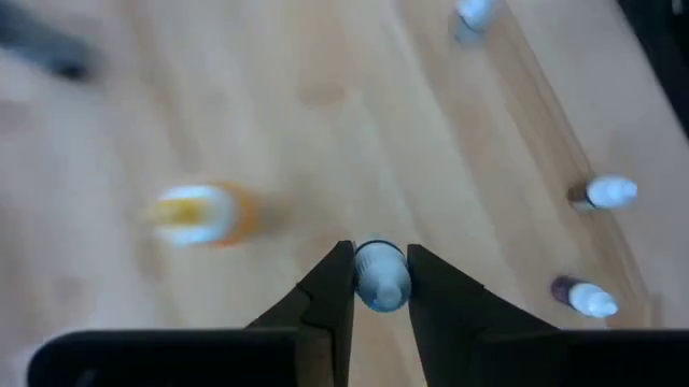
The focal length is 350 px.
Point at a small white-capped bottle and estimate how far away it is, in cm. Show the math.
Pixel: (606, 192)
Endpoints: (601, 176), (603, 208)
Size in the image = √((603 - 601)² + (208 - 176)²) = 32 px
True size ≈ 1.8 cm
Depth = focal length · true size / size in the image = 350 · 1.8 / 32 = 19.7 cm
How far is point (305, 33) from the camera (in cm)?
25.7
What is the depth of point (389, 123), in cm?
24.7
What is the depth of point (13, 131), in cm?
27.1
